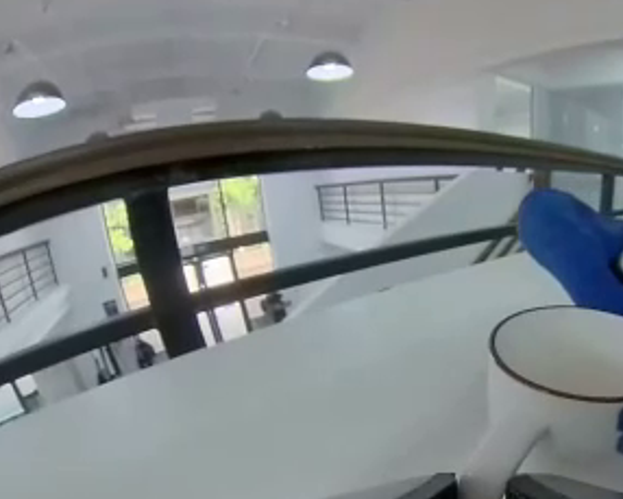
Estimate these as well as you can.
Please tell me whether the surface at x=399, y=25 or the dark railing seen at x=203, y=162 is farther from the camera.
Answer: the surface at x=399, y=25
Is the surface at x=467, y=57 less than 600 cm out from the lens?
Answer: yes
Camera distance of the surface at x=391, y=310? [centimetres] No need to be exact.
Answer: 41 cm
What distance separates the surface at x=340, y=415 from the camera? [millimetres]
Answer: 233 mm
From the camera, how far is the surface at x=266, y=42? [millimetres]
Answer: 4991 mm
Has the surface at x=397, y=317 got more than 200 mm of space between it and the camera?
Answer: yes
